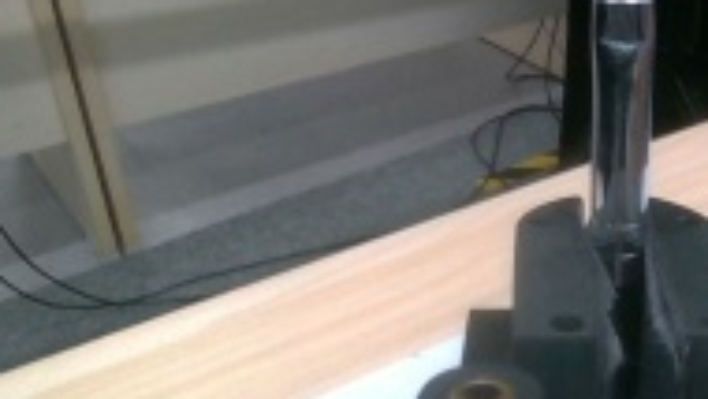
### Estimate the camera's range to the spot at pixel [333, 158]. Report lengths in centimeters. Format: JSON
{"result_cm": 180.9}

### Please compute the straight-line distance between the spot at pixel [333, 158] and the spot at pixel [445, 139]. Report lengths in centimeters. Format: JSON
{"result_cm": 25.9}

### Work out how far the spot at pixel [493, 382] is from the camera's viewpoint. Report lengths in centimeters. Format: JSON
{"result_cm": 7.0}

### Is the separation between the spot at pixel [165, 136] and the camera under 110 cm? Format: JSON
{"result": false}

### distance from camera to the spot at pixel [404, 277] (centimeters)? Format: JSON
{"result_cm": 39.4}

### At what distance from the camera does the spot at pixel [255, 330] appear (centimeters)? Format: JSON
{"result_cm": 36.9}

